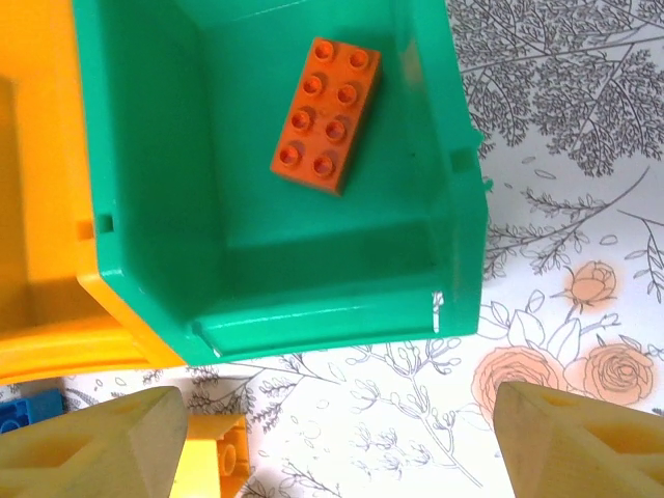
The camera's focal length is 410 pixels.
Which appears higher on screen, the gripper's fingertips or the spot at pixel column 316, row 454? the gripper's fingertips
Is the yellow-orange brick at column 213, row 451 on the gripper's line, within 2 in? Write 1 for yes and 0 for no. 0
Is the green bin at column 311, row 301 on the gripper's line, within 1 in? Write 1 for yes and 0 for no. 1
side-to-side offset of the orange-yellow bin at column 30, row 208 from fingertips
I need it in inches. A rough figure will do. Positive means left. 7
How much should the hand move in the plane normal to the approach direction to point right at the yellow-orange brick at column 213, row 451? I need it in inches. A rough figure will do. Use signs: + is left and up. (2, -3)
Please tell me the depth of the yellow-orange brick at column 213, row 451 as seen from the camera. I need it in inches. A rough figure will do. 7
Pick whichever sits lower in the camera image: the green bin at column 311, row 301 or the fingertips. the fingertips
